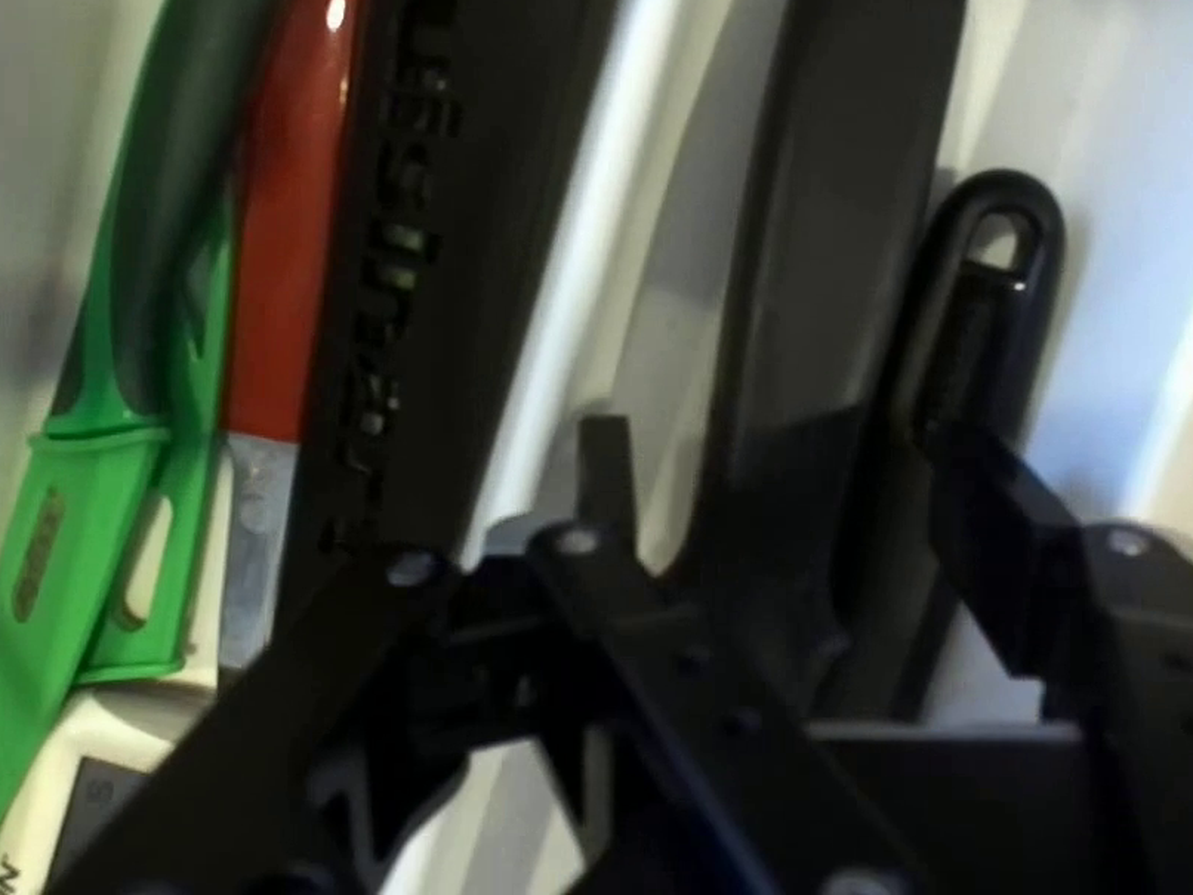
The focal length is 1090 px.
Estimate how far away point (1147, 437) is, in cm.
16.4
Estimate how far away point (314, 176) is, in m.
0.188
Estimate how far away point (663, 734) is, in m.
0.086
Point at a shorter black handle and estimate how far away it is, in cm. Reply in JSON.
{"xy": [977, 315], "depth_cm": 18.6}
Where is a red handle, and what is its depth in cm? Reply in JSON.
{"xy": [293, 138], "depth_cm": 18.6}
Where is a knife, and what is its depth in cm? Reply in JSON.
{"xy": [102, 438], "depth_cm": 18.2}
